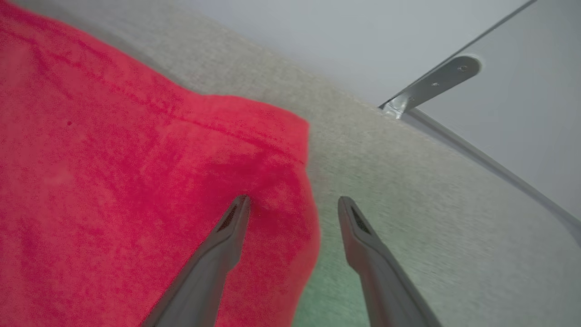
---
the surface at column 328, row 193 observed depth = 151 millimeters
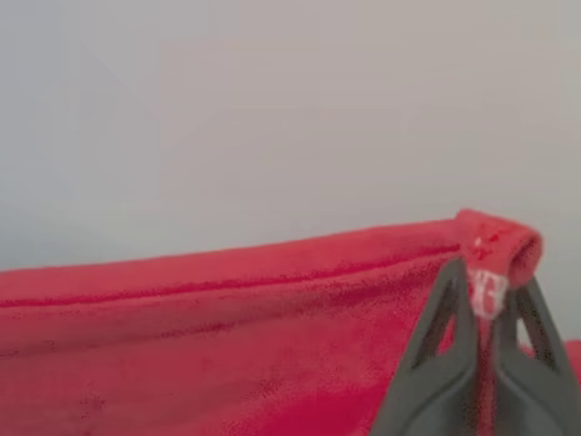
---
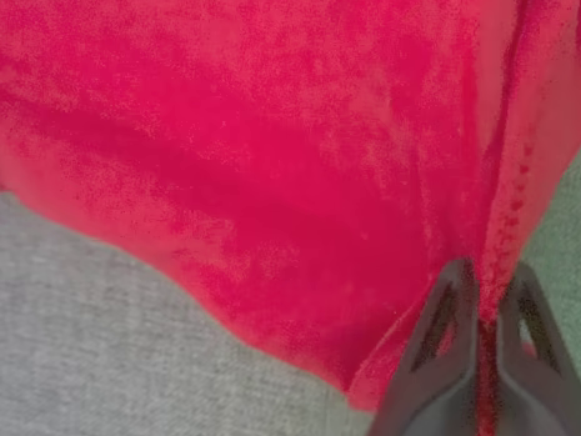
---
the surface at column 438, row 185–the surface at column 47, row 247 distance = 83 millimeters
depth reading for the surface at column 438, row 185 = 100 millimeters
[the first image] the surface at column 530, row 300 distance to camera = 197 millimeters
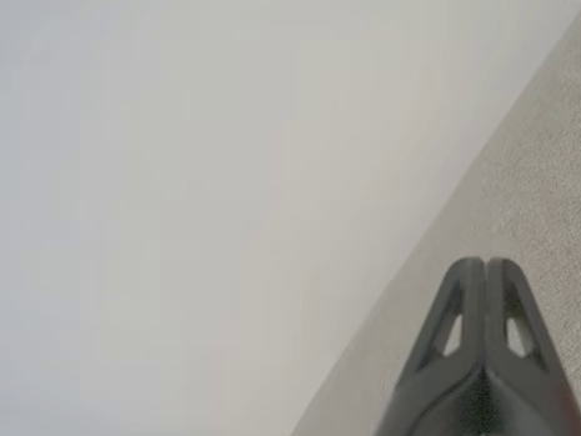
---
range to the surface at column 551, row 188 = 306 millimeters
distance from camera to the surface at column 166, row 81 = 612 millimeters
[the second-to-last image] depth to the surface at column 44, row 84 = 130 millimeters
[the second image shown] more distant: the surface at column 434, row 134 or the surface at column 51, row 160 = The surface at column 51, row 160
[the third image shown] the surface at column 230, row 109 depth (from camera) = 117 millimeters
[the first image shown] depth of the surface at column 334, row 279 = 142 millimeters
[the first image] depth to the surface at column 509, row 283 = 191 millimeters
